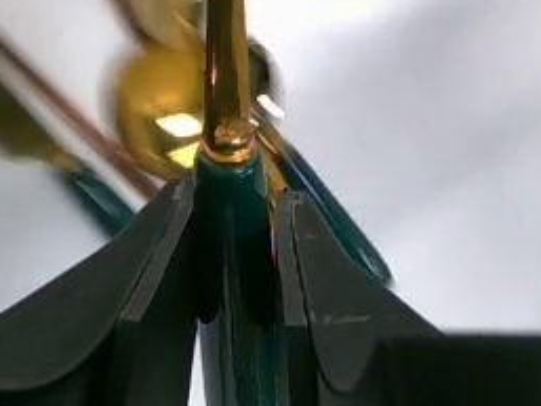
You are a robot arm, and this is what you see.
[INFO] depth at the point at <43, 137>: 25.8 centimetres
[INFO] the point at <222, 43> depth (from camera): 12.3 centimetres
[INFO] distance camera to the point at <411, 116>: 39.8 centimetres
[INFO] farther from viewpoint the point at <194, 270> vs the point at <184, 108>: The point at <184, 108>
